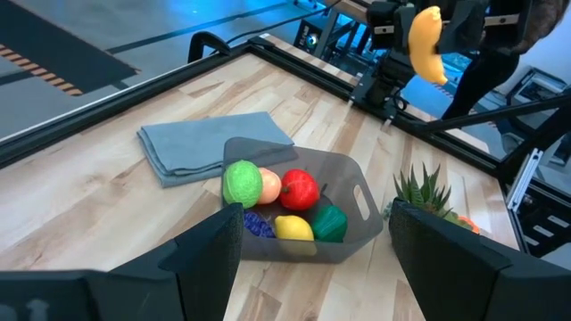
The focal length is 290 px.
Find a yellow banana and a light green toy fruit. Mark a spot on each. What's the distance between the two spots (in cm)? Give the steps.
Yellow banana: at (425, 31), depth ≈ 31.2 cm
Light green toy fruit: at (243, 176), depth ≈ 33.6 cm
Gap across the image ≈ 25.7 cm
Depth gap = 33.6 - 31.2 = 2.4 cm
Distance = √(gap across the image² + depth gap²) = √(25.7² + 2.4²) = 25.8 cm
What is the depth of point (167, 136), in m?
0.43
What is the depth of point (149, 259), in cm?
6.4
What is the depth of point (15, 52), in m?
1.81
